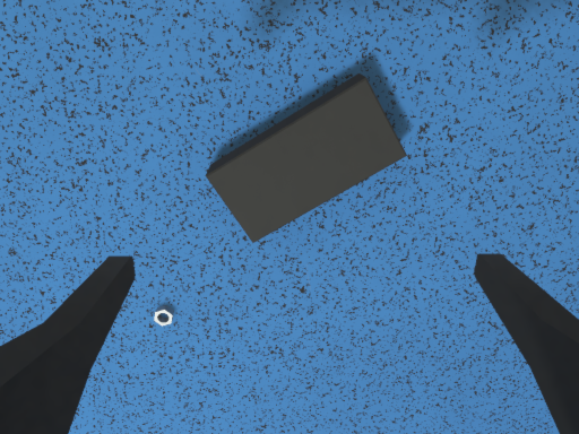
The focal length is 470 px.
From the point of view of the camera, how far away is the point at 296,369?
28.6cm

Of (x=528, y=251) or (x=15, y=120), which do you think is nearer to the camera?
(x=15, y=120)

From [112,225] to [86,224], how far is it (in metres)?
0.01

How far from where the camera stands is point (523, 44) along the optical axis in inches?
8.61

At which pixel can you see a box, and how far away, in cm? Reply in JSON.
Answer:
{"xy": [307, 158], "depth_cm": 21.5}

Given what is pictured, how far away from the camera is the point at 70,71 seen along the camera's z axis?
0.717ft

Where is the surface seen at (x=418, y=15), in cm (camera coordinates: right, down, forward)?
(5.9, -9.1, 21.3)

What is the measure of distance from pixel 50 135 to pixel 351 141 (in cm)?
14.6

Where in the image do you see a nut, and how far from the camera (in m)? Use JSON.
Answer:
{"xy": [161, 318], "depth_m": 0.268}

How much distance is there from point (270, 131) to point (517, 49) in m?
0.12

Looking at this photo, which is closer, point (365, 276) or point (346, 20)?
point (346, 20)

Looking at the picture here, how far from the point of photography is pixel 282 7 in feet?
0.69

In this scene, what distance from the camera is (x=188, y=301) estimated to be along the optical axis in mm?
266

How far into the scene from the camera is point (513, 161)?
240 millimetres

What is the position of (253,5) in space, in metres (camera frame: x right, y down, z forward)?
(-0.016, -0.095, 0.210)

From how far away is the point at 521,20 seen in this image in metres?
0.21

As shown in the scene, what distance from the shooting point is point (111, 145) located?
0.761ft

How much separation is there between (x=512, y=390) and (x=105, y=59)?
0.985 ft
